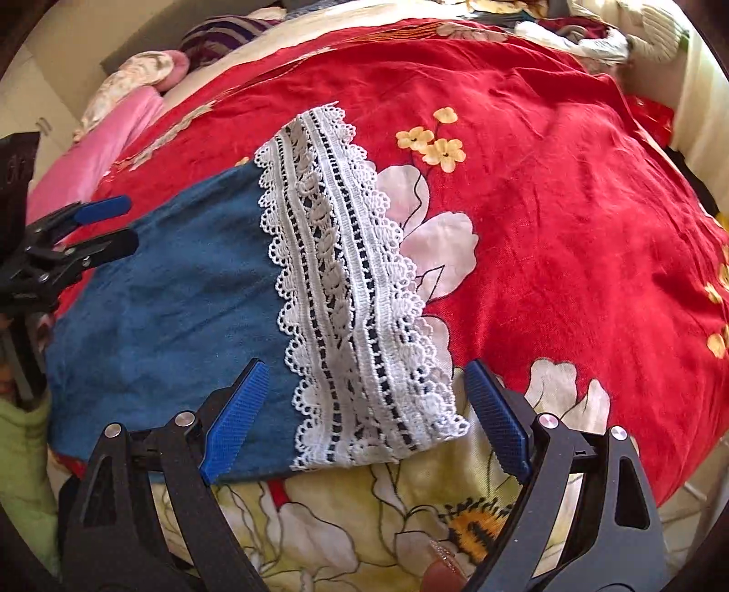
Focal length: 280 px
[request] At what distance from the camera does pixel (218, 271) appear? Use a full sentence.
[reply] The distance between the lens and pixel (218, 271) is 0.149 metres.
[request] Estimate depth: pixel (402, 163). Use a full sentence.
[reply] The estimated depth of pixel (402, 163) from the camera is 0.153 metres.
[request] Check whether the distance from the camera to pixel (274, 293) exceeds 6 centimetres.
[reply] yes
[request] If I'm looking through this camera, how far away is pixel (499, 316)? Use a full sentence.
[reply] Pixel (499, 316) has a depth from the camera of 0.111 metres.
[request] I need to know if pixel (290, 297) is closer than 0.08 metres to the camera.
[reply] no
